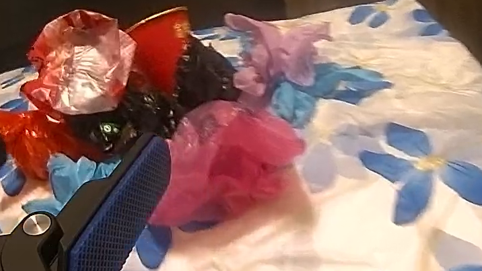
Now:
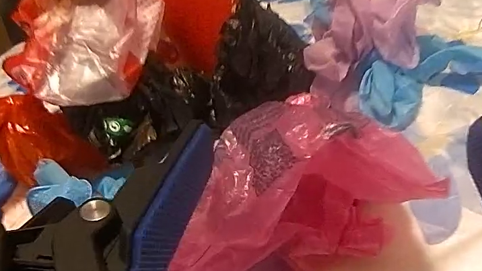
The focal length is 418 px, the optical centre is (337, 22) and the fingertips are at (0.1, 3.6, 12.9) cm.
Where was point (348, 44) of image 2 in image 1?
[264, 71]
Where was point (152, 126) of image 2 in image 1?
[133, 128]
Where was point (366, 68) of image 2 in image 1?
[277, 86]
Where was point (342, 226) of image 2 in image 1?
[254, 178]
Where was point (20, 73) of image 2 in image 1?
[39, 93]
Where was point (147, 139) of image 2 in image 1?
[130, 136]
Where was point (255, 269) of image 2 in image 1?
[201, 208]
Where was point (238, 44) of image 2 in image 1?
[190, 71]
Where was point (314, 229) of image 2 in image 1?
[236, 180]
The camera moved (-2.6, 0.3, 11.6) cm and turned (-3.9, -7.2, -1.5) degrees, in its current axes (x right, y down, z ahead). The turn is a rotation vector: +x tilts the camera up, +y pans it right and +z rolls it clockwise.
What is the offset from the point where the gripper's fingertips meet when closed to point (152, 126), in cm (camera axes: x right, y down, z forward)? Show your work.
Same point in image 1: (133, 128)
Lens distortion: too large to triangulate
Estimated depth ≈ 21.1 cm
Right of the camera ≈ -10.3 cm
Down from the camera ≈ 5.8 cm
From the fingertips = (right, down, depth) − fingertips = (-10.3, 5.8, 21.1) − (0.1, 3.6, 12.9) = (-10.4, 2.2, 8.2) cm
Between the fingers? no
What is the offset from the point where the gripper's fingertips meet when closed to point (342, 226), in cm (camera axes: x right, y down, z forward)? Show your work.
Same point in image 1: (254, 178)
Lens distortion: noticeable, but triangulation still works here
Corrected for the turn = (254, 178) rotated by (3.9, 7.2, 1.5) degrees = (305, 143)
Disparity in y = 143 − 226 = -83 px
Pixels from centre = 143 − 22 = 121 px
Depth = (focal length × move down − pixels from centre × move ahead) ÷ disparity = (418 × 0.3 − 121 × 11.6) ÷ (-83) = (125.4 − 1403.6) ÷ (-83) = -1278.2 ÷ (-83) = 15.4 cm
Right of the camera ≈ 0.2 cm
Down from the camera ≈ 8.3 cm
From the fingertips = (right, down, depth) − fingertips = (0.2, 8.3, 15.4) − (0.1, 3.6, 12.9) = (0.1, 4.7, 2.5) cm
Between the fingers? no
